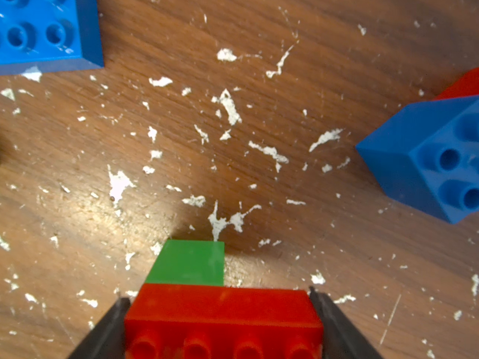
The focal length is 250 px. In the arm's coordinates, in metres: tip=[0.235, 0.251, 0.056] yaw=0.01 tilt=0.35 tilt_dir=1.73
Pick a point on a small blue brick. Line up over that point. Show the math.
Small blue brick: at (453, 157)
Where the gripper would land: (215, 313)
Error right in the image: about 0.081 m
Error up in the image: about 0.056 m
Image right, in the arm's axes = (cos(yaw), sin(yaw)) = (cos(0.01), sin(0.01)) = (1.000, 0.010)
Image up, in the arm's axes = (-sin(yaw), cos(yaw)) = (-0.010, 1.000)
Move = error right * image right + error up * image up = 0.081 * (1.000, 0.010) + 0.056 * (-0.010, 1.000) = (0.080, 0.057) m
New position = tip + move = (0.235, 0.251) + (0.080, 0.057) = (0.315, 0.308) m
Distance to move = sqrt(0.080^2 + 0.057^2) = 0.098 m
Already lined up (within 0.02 m)? 0.098 >= 0.02, so no
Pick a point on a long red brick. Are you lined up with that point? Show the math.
Long red brick: at (221, 334)
Where the gripper would land: (215, 313)
Error right in the image: about 0.003 m
Error up in the image: about 0.007 m (measured in the arm's xy plane; from this camera angle, the point appears below the landing spot)
Image right, in the arm's axes = (cos(yaw), sin(yaw)) = (cos(0.01), sin(0.01)) = (1.000, 0.010)
Image up, in the arm's axes = (-sin(yaw), cos(yaw)) = (-0.010, 1.000)
Move = error right * image right + error up * image up = 0.003 * (1.000, 0.010) + 0.007 * (-0.010, 1.000) = (0.003, 0.007) m
New position = tip + move = (0.235, 0.251) + (0.003, 0.007) = (0.238, 0.258) m
Distance to move = sqrt(0.003^2 + 0.007^2) = 0.008 m
Lined up (within 0.02 m)? 0.008 < 0.02, so yes
